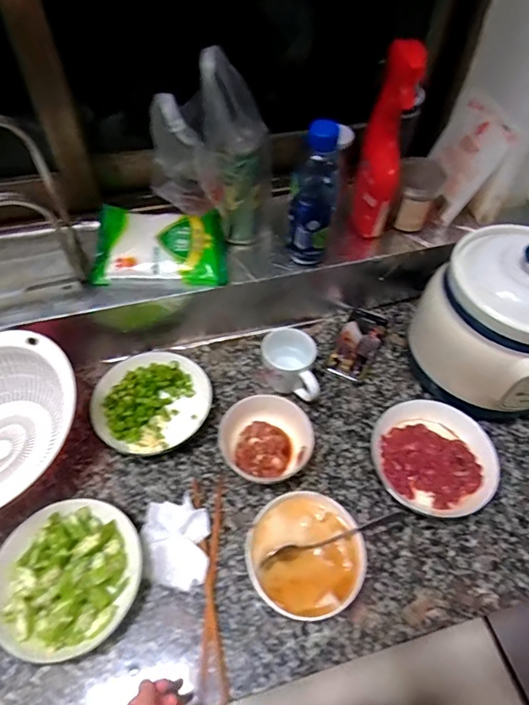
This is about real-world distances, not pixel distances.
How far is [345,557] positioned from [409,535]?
0.117 meters

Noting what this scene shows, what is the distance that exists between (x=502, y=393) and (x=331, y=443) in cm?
24.7

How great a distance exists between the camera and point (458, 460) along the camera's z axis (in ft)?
2.064

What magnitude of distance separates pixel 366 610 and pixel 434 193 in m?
0.630

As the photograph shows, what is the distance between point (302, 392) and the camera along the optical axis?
27.29 inches

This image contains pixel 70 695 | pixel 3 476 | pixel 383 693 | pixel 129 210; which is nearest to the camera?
pixel 70 695

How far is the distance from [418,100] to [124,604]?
0.770m

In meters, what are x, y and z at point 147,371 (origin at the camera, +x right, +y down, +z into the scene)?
(-0.183, 0.029, 0.704)

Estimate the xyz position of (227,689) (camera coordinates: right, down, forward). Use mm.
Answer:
(-41, 369, 493)

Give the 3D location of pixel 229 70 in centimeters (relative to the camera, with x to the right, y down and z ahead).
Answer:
(-4.3, -34.5, 55.0)

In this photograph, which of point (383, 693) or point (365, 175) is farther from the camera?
point (383, 693)

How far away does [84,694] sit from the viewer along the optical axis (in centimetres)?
49.4

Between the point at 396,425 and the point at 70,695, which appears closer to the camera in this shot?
the point at 70,695

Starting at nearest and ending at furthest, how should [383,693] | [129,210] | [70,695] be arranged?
[70,695], [129,210], [383,693]

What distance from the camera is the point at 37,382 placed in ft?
2.227

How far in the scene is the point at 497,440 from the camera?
2.228 ft

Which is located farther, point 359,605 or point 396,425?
point 396,425

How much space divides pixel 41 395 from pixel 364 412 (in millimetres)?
494

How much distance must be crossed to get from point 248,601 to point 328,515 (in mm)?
142

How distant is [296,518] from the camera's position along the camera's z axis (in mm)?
566

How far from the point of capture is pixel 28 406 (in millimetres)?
671

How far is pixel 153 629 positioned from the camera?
53.3 cm

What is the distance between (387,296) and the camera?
848 millimetres
